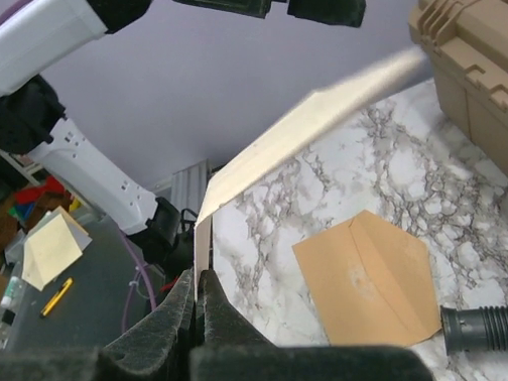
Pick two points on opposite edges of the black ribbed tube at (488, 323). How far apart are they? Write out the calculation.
Actual size ≈ 4.3 cm
Opposite edges: (488, 307), (488, 350)
Size in the image = 350 - 307 = 43 px
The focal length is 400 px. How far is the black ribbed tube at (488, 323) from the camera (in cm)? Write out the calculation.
Distance = focal length · actual size / size in the image = 400 · 4.3 / 43 = 40.0 cm
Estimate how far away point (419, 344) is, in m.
0.46
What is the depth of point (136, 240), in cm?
63.6
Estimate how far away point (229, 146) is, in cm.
89.7
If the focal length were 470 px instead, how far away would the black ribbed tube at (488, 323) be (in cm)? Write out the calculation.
Distance = focal length · actual size / size in the image = 470 · 4.3 / 43 = 47.0 cm
